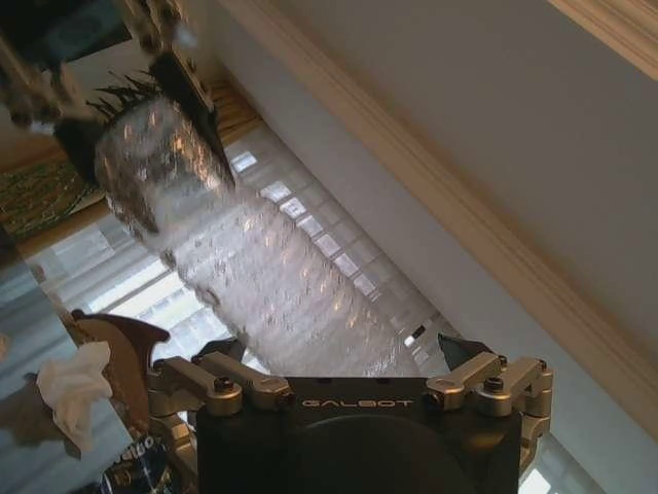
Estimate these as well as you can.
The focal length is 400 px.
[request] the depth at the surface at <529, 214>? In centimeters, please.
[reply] 191.8
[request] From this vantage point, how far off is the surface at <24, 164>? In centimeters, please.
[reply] 262.9
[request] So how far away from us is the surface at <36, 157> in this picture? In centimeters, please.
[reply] 266.0
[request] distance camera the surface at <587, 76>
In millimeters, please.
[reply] 1378
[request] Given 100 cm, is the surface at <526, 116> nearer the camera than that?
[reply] No.
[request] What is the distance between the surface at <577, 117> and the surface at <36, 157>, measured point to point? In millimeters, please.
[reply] 3105
